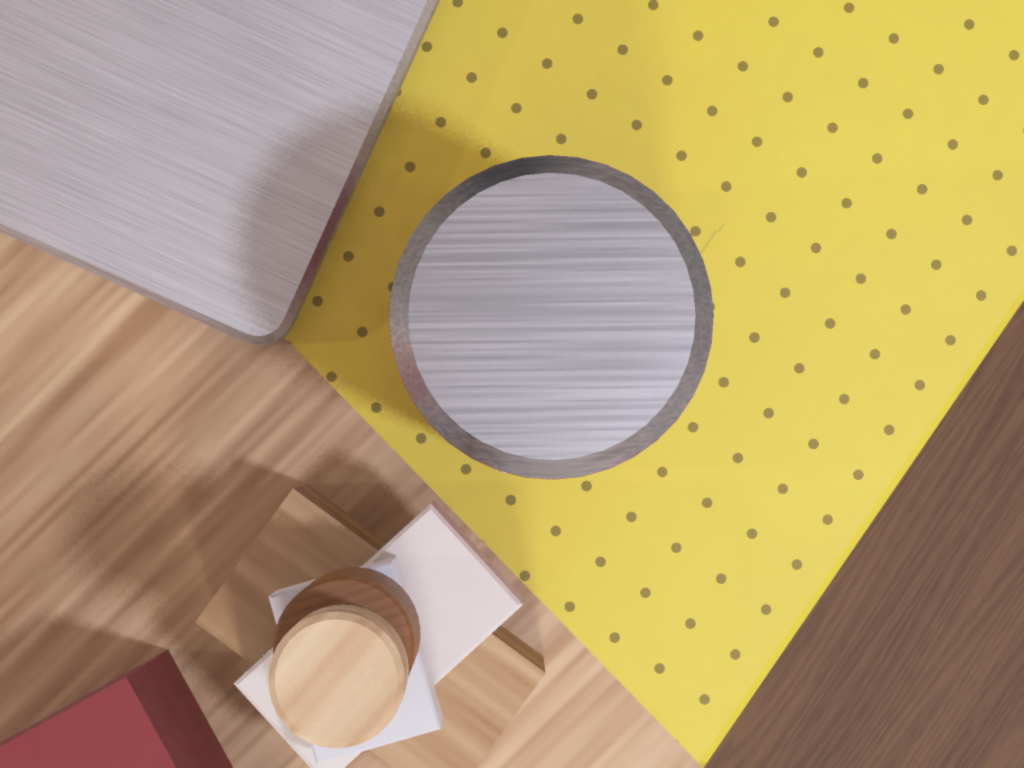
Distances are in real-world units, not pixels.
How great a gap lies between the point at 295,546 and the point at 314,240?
0.080 meters

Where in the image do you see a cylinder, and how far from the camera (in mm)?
(338, 676), 492 mm

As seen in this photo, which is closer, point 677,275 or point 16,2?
point 677,275

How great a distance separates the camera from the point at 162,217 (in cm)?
63.1

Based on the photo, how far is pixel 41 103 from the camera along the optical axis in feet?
2.071

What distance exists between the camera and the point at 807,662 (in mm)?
1335

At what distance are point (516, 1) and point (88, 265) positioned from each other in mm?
125

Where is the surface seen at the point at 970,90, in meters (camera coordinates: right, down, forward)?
(0.114, -0.073, 0.644)

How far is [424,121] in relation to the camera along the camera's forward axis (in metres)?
0.644

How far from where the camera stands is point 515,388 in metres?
0.521

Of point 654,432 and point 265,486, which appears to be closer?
point 654,432

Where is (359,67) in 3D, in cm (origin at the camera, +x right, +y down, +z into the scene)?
(-3.7, -7.7, 63.1)

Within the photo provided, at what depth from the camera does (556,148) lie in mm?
643

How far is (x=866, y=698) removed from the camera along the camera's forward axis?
133.4cm

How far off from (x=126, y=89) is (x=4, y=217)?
0.142 feet

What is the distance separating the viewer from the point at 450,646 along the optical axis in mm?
571

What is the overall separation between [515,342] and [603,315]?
19mm
